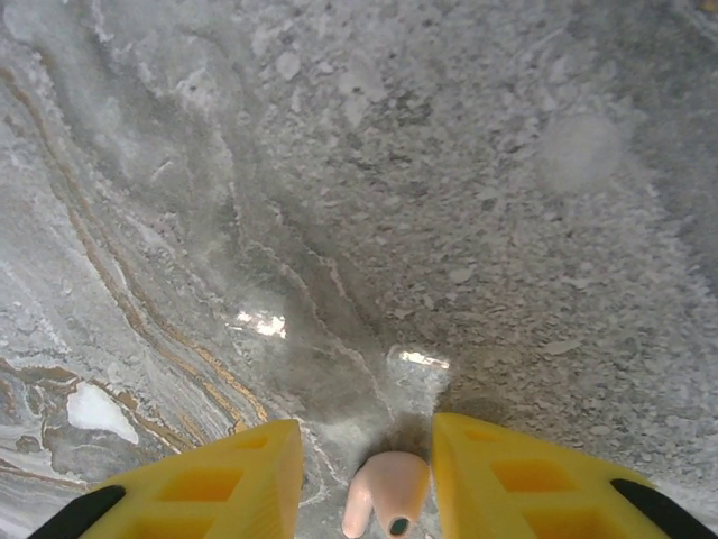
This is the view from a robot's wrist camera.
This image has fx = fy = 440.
- Estimate the true distance between the point at column 365, row 282 and the point at column 184, row 190.
- 1.5 inches
- The point at column 426, row 291 vs the point at column 257, row 519: is the first one nearer the camera?
- No
- Work out how far the point at column 426, row 273 is from the camera's viewpoint.
- 3.1 inches
- Check: the point at column 365, row 282 nearer than 5 inches to camera?
- Yes
- Find the distance between the point at column 683, row 320 and the camera.
- 2.9 inches
- Can you estimate how far the point at column 257, row 519 is from the point at column 426, row 291?
- 1.8 inches
- Distance from camera to the point at column 385, row 473: does it exceed 7 inches?
- No
